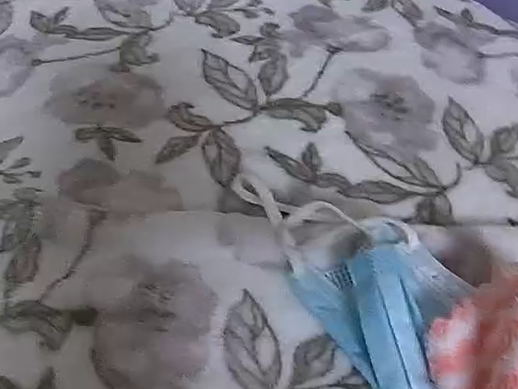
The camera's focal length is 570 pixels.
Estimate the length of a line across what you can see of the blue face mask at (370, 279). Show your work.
True span ≈ 6.3 cm
Edge pixels: (316, 318), (421, 244)
Apparent span = √((421 − 316)² + (318 − 244)²) = 128 px
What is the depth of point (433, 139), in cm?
32.5
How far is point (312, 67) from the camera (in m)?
0.350
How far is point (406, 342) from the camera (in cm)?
22.9
